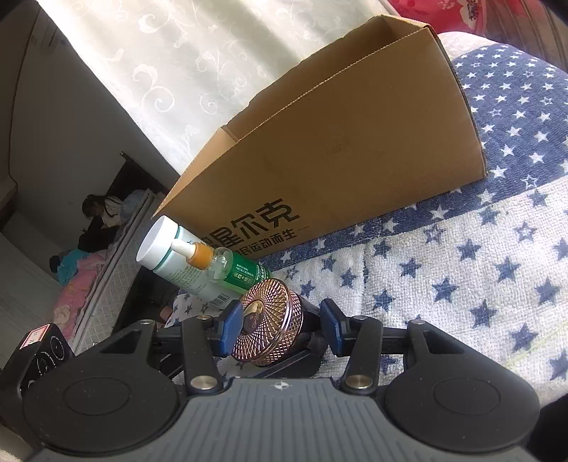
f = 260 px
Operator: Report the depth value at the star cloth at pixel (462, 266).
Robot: 4.7 in
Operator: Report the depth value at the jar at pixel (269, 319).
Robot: 5.3 in
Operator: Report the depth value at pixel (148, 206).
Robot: 78.8 in
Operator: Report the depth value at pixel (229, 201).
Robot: 8.5 in
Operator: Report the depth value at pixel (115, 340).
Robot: 2.7 in
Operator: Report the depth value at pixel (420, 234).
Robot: 6.0 in
